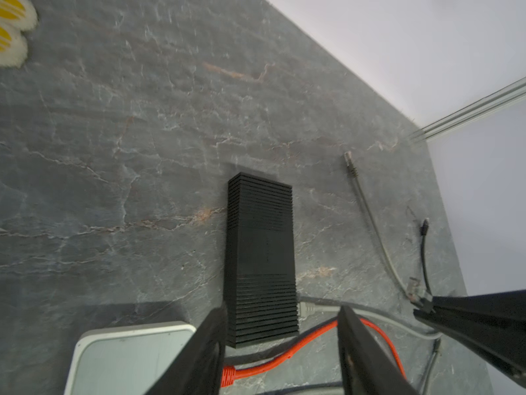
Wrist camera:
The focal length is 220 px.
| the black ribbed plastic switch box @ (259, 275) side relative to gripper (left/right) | Left. |
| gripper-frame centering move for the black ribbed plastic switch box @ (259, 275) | 0.01 m to the left, 0.06 m down. |
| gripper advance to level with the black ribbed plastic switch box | 0.09 m. |
